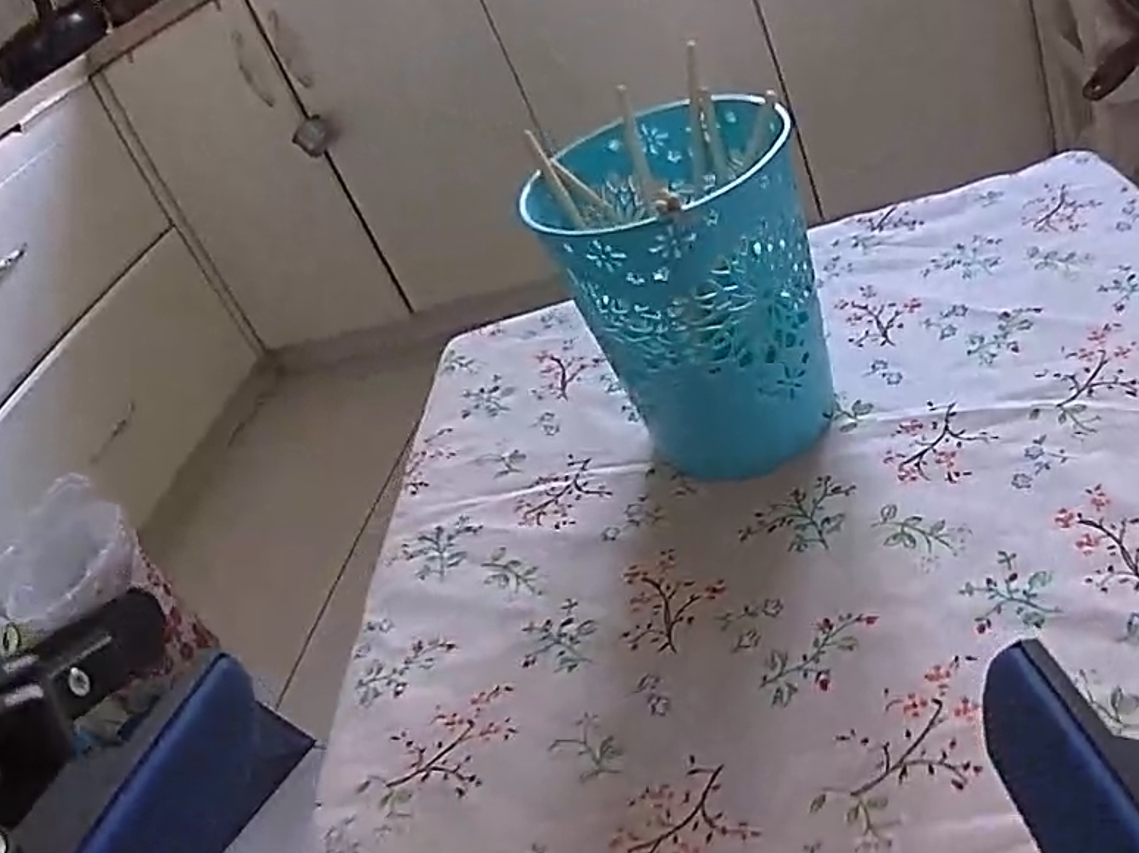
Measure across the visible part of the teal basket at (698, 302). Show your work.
Physical size ≈ 17.4 cm
Edges: (644, 148), (810, 443)
Size in pixels = √((810 − 644)² + (443 − 148)²) = 338 px
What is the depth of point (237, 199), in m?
1.478
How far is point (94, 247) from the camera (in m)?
1.343
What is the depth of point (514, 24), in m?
1.206
